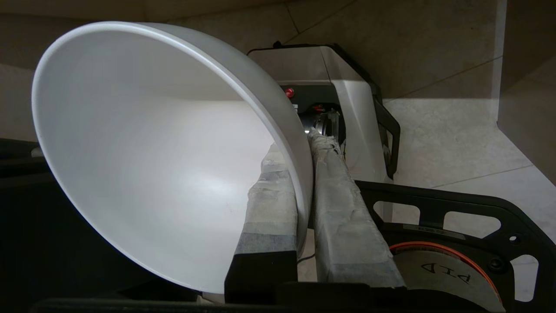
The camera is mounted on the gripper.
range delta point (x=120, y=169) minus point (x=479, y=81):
-60.0 centimetres
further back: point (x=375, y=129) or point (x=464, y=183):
Point (x=464, y=183)
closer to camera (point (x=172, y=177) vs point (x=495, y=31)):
Point (x=172, y=177)
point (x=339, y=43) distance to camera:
90.1 centimetres
